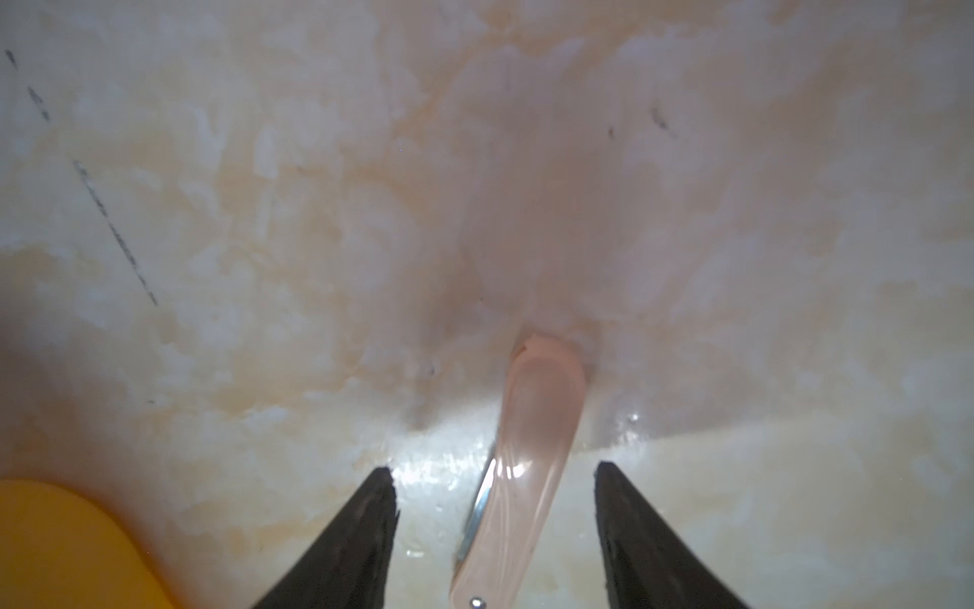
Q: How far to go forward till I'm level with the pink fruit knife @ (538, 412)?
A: Estimated 0.6 in.
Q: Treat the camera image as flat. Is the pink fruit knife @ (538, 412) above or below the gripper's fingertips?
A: The pink fruit knife @ (538, 412) appears above the gripper's fingertips in the camera image.
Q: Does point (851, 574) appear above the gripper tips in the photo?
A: No.
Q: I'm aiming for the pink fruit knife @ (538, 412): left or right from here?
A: Right, that's it.
